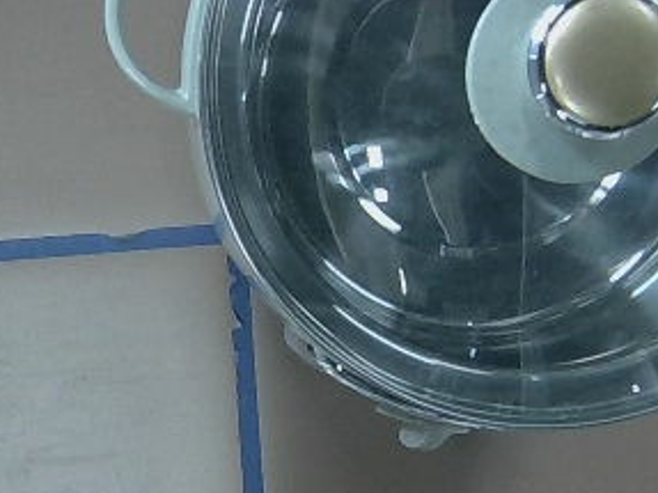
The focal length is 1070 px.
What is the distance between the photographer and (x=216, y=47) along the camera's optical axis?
14.52 inches

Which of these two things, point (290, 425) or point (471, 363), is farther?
point (290, 425)

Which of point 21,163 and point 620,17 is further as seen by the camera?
point 21,163

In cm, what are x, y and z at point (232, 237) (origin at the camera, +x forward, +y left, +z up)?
(36.8, 3.3, 0.3)

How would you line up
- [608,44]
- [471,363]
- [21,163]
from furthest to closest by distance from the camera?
[21,163], [471,363], [608,44]

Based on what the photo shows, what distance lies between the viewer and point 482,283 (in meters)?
0.466

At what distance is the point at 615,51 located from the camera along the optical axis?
319mm

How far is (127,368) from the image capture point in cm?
50.7

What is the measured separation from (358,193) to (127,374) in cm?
14.3

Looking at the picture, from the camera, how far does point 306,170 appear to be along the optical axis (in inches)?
17.34

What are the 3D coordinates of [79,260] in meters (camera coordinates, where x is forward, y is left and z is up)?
(0.501, 0.118, -0.006)

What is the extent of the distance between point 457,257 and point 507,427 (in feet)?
0.344

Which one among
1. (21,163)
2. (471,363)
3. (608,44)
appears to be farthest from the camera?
(21,163)

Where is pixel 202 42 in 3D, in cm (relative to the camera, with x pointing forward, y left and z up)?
(36.6, 4.3, 6.9)

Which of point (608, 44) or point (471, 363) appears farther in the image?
point (471, 363)

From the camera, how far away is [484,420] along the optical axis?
0.377 metres

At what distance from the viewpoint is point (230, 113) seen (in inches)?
14.73

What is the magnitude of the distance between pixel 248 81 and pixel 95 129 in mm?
141

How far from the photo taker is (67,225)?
0.499 meters

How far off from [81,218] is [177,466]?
129 millimetres

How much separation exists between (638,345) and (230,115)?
17.0 cm

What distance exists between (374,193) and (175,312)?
11.4cm

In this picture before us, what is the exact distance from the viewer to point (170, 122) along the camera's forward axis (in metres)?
0.501
